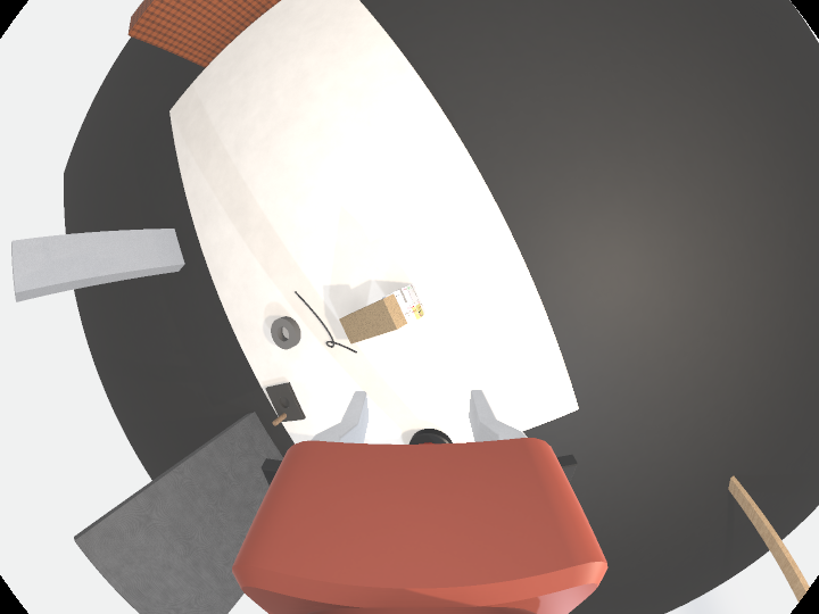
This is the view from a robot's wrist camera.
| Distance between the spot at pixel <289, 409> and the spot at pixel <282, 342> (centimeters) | 17 |
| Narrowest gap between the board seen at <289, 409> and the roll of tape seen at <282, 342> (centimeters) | 9 |
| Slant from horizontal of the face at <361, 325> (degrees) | 26 |
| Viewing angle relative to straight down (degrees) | 18 |
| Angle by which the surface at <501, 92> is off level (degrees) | 0 |
